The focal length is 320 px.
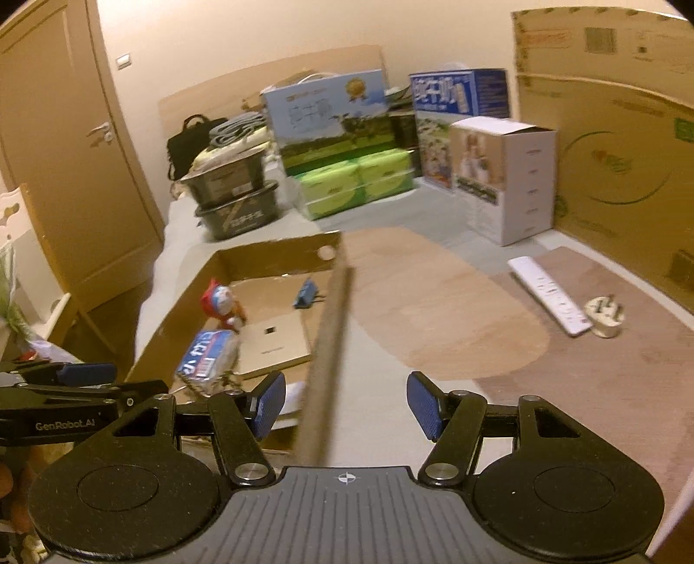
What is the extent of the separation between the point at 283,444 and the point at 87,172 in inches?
76.43

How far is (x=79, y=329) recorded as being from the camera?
1.077 meters

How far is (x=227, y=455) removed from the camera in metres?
0.061

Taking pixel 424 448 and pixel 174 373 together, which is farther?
pixel 174 373

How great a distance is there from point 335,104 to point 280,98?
0.120m

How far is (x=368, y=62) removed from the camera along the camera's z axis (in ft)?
5.140

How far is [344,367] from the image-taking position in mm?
346

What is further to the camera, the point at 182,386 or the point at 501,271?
the point at 501,271

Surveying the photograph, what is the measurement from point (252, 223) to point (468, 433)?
0.719m

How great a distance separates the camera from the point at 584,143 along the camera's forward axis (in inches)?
13.73

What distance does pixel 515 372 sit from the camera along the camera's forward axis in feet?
0.956

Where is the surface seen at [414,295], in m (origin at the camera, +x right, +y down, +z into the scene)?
(0.091, -0.006, 0.422)

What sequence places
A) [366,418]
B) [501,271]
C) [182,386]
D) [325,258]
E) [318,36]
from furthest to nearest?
[318,36] > [325,258] > [501,271] > [182,386] > [366,418]

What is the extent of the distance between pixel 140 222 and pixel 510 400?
1975 mm

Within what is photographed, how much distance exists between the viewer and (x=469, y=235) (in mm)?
516

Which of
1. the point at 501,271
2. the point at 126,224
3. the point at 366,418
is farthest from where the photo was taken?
the point at 126,224

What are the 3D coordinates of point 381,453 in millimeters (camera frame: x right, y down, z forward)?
(31, 133, 258)

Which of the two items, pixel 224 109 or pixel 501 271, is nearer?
pixel 501 271

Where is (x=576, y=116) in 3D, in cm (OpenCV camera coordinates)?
(34.8, -27.6, 33.6)

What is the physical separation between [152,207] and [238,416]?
1.938m

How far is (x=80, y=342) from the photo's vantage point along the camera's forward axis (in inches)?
42.50

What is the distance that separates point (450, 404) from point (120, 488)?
0.290 feet

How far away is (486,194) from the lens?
456mm
